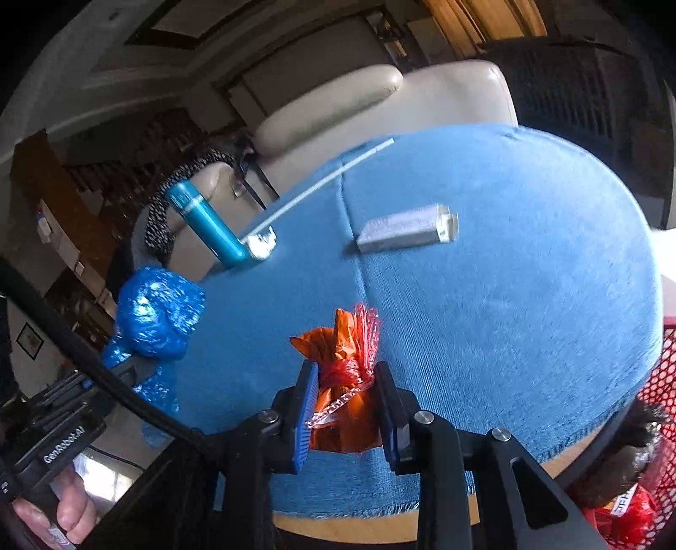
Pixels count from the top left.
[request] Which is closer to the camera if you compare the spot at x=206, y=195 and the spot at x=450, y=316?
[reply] the spot at x=450, y=316
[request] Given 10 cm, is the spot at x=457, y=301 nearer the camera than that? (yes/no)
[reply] no
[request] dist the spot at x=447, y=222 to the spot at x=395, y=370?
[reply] 17.5 cm
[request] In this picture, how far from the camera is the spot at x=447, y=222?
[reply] 26.3 cm
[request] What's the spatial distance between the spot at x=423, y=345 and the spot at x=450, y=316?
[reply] 3.3 cm
